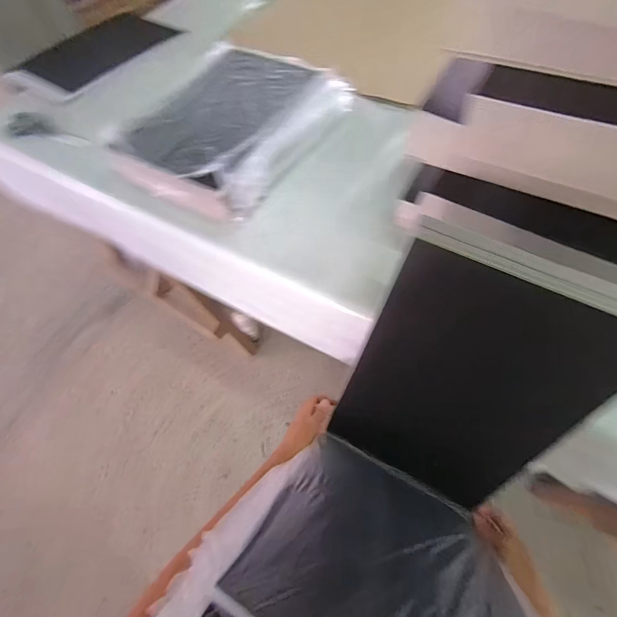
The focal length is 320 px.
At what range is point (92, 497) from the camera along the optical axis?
1.039 meters

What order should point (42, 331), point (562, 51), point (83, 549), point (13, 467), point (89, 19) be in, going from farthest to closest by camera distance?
point (42, 331) → point (13, 467) → point (83, 549) → point (89, 19) → point (562, 51)

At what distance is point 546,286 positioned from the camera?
0.301 metres

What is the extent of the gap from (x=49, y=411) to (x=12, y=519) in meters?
0.329

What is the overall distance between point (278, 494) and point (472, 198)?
44.8cm

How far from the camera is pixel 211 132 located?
1.723ft

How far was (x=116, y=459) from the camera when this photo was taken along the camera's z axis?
3.580 feet

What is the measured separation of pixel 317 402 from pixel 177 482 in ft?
2.641

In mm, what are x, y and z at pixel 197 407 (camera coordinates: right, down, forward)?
(-412, 368, 1172)

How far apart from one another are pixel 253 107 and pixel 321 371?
86.8 centimetres

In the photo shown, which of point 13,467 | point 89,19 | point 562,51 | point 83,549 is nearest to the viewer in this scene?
point 562,51

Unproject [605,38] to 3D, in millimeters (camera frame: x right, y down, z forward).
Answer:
(285, -260, 303)

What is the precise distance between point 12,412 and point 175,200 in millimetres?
1172

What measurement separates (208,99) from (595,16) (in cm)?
53.6

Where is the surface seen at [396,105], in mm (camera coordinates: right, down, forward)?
(176, -406, 630)

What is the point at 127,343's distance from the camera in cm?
128.4

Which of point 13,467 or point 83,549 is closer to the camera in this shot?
point 83,549

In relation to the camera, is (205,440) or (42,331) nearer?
(205,440)

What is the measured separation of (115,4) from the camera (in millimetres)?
878

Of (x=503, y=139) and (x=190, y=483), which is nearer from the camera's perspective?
(x=503, y=139)

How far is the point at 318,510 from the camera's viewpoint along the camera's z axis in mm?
298

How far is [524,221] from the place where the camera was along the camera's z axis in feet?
1.427

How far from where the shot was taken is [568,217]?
1.339ft
